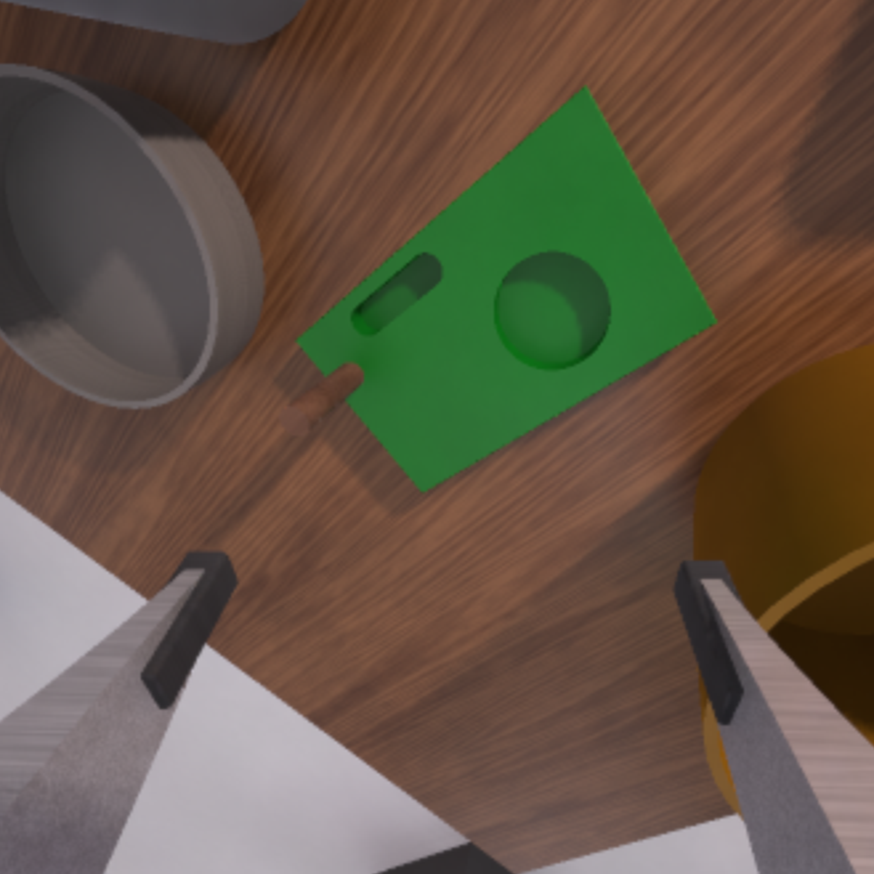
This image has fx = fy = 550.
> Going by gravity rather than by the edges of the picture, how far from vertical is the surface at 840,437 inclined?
5°
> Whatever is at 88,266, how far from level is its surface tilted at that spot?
0°
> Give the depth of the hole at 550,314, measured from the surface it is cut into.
0.9 centimeters
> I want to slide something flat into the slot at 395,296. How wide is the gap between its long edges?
1.3 centimeters
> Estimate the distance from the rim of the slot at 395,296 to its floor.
1.1 centimeters
